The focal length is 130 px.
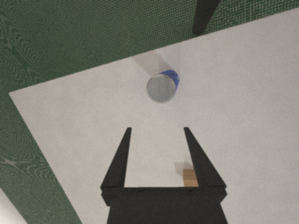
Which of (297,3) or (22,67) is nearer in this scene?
(297,3)

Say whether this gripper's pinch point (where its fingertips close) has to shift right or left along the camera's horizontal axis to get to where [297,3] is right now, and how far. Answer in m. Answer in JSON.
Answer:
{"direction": "right", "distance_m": 0.912}

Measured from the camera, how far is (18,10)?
1.31 meters

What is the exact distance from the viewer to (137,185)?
1.733 feet

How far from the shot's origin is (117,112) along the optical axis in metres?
0.43

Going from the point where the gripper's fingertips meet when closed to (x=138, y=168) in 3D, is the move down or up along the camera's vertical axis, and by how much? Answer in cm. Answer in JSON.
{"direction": "down", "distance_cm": 19.6}

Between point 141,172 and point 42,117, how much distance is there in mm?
463

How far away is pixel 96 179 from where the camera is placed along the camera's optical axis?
0.58 meters

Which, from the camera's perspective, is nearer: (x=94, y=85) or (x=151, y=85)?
(x=151, y=85)

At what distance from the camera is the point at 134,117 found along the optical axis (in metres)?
0.42

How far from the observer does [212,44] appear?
0.29m

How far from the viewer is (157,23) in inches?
40.72

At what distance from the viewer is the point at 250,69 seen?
11.47 inches

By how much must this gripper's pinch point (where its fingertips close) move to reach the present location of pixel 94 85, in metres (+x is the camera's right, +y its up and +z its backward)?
(-0.186, 0.107, -0.247)

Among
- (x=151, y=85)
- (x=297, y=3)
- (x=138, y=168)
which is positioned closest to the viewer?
(x=151, y=85)

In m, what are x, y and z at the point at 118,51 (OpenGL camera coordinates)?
(-0.288, 0.565, -1.194)

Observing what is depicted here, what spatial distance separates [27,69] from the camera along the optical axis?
5.098ft

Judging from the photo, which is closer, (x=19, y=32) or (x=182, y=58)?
(x=182, y=58)

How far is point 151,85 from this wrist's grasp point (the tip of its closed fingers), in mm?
91

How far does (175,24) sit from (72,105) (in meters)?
0.98

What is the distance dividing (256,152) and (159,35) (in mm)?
1046

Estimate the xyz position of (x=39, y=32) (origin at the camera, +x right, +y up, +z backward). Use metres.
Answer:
(-1.143, 0.827, -1.338)

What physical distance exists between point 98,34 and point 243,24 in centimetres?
125.2

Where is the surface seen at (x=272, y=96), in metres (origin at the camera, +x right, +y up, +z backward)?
(0.284, 0.035, -0.299)

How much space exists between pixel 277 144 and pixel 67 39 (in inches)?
66.59

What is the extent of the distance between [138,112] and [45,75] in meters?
1.69

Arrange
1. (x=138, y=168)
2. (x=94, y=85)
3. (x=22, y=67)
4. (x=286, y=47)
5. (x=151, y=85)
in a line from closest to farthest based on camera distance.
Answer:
(x=151, y=85) < (x=286, y=47) < (x=94, y=85) < (x=138, y=168) < (x=22, y=67)
